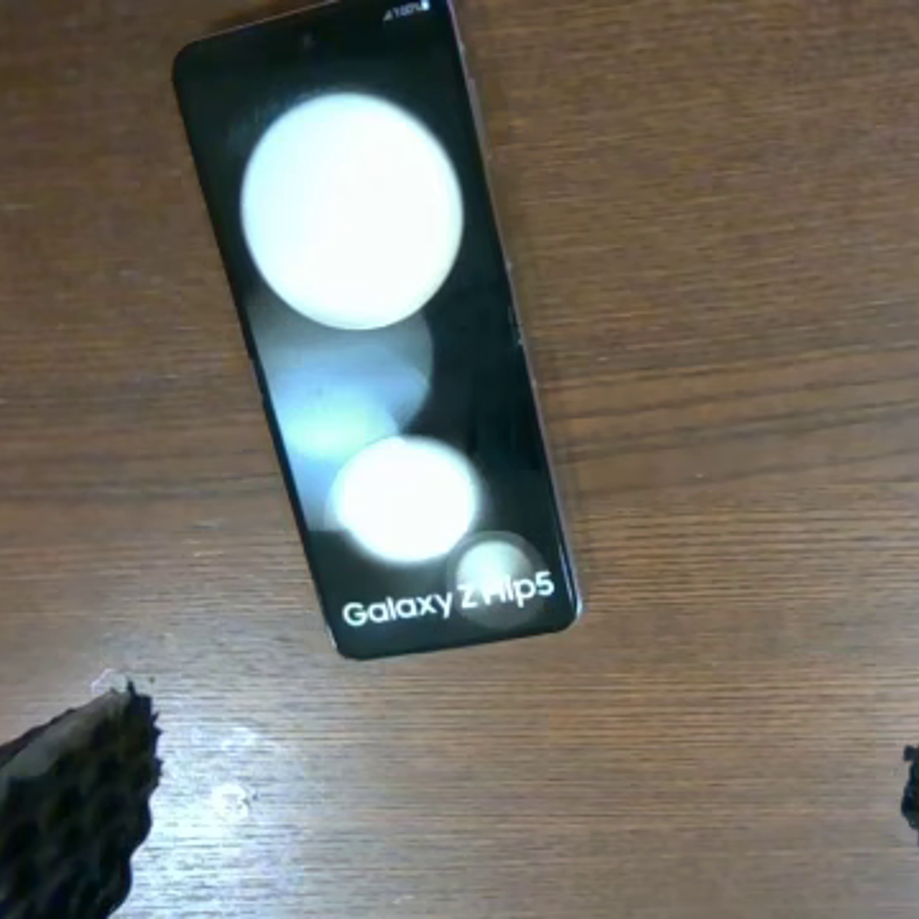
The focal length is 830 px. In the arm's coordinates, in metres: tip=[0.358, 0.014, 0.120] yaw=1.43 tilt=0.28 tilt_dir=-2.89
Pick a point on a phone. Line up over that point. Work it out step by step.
Phone: at (325, 93)
Where the gripper would land: (599, 493)
Gap right in the picture ≈ -0.066 m
Gap up in the picture ≈ 0.098 m
Picture right, in the arm's axes = (cos(yaw), sin(yaw)) = (cos(1.43), sin(1.43)) = (0.140, 0.990)
Picture up, in the arm's axes = (-sin(yaw), cos(yaw)) = (-0.990, 0.140)
Move = gap right × picture right + gap up × picture up = -0.066 × (0.140, 0.990) + 0.098 × (-0.990, 0.140) = (-0.106, -0.052) m
Goal = tip + move = (0.358, 0.014) + (-0.106, -0.052) = (0.252, -0.038) m
Length of the move = √((-0.106)² + (-0.052)²) = 0.118 m
Lined up before moving (within 0.02 m)? 0.118 ≥ 0.02, so no
